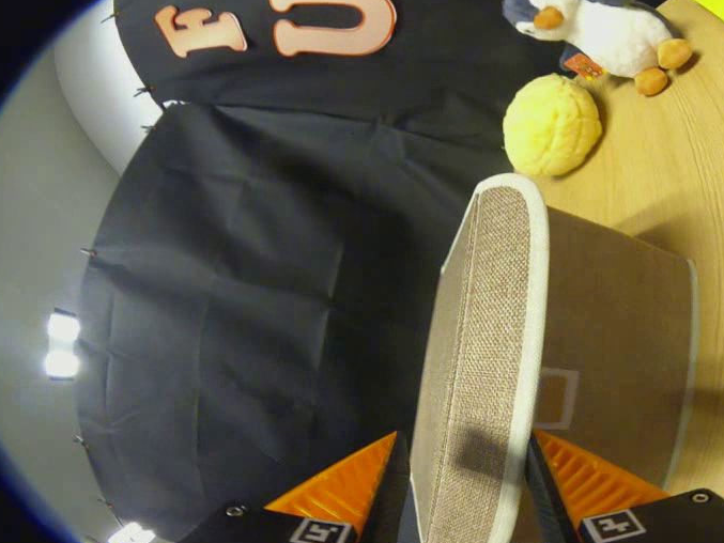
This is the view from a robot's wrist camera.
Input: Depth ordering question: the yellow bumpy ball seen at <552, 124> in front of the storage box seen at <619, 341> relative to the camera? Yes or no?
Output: No.
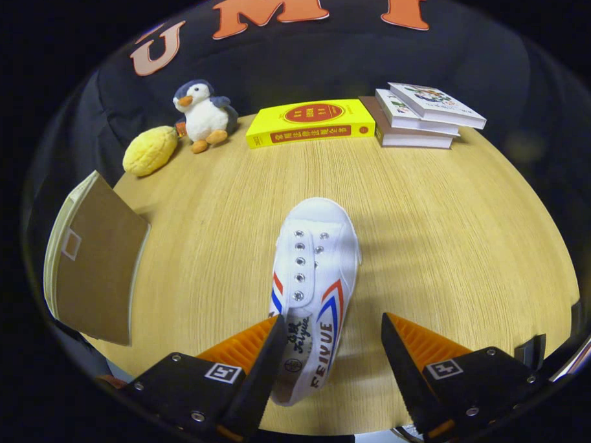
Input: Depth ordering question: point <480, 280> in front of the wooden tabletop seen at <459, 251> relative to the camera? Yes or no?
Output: Yes.
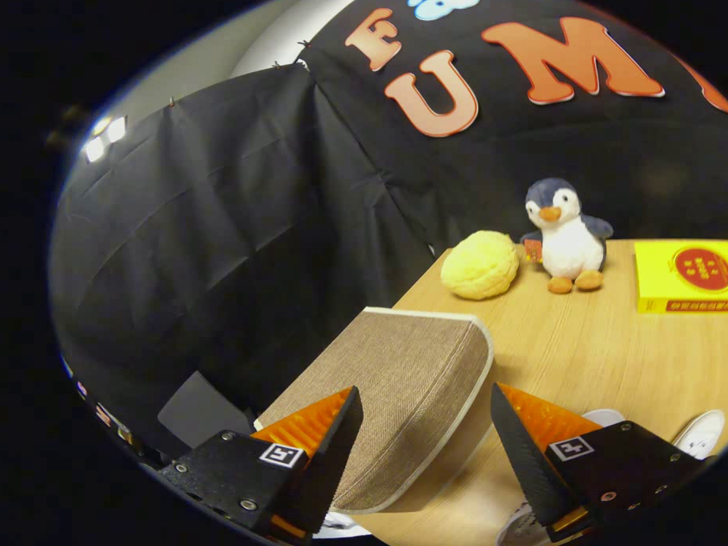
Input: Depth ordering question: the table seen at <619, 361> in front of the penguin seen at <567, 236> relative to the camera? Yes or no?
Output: Yes.
